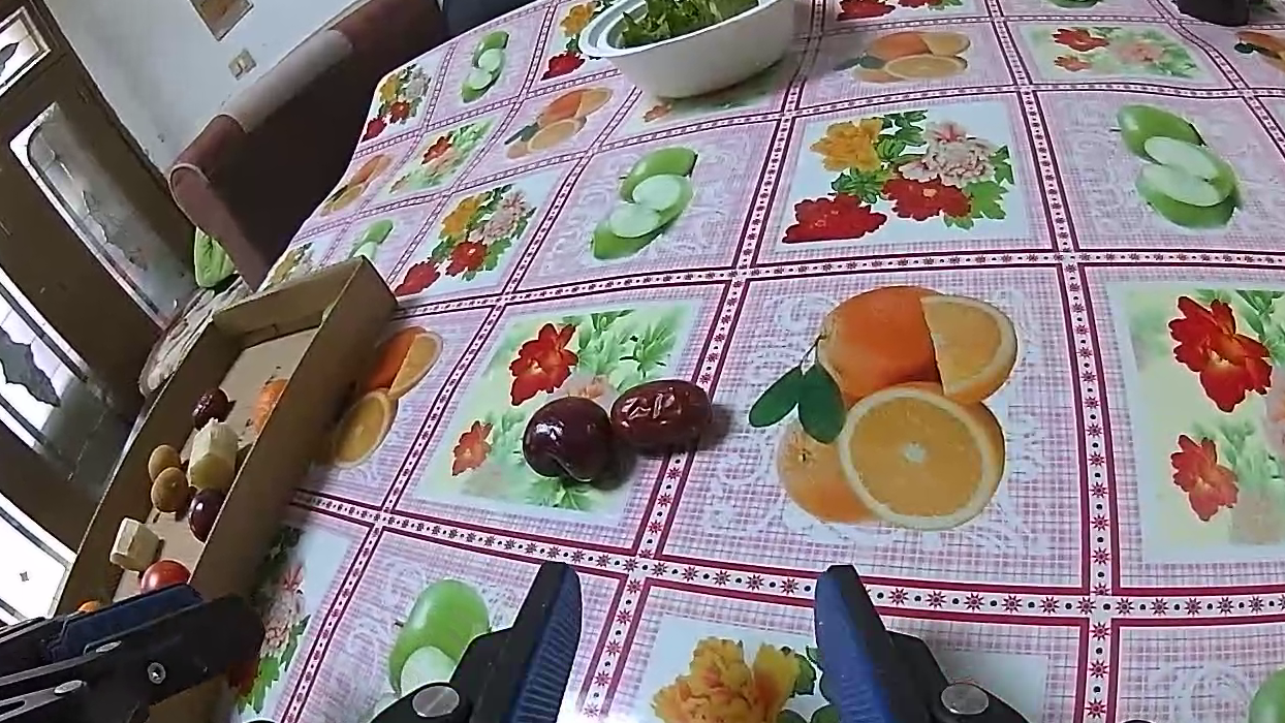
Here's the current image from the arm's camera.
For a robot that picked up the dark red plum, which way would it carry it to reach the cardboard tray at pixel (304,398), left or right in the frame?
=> left
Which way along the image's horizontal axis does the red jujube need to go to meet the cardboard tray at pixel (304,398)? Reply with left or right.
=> left
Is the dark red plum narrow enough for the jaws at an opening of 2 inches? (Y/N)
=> Y
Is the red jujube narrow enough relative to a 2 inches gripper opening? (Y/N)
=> Y
